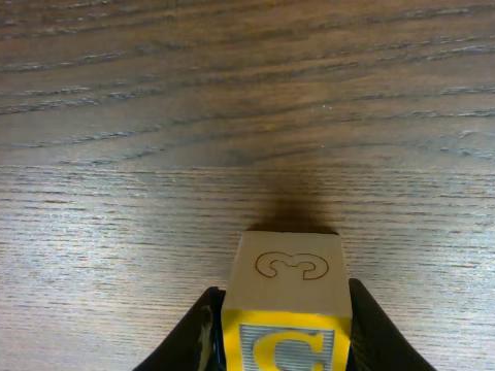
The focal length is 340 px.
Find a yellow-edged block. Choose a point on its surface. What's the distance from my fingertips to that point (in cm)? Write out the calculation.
Where the fingertips would meet: pixel (272, 304), depth ≈ 9.5 cm
Yellow-edged block: pixel (288, 298), depth ≈ 7.6 cm
Ahead = object depth − fingertip depth = 7.6 − 9.5 = -1.9 cm
Right of the fingertips ≈ 0.4 cm
Down from the fingertips ≈ -0.8 cm
Total distance = √(ahead² + right² + down²) = √((-1.9)² + 0.4² + (-0.8)²) = 2.1 cm
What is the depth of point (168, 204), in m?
0.10
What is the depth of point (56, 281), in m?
0.12
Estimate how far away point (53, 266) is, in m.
0.12
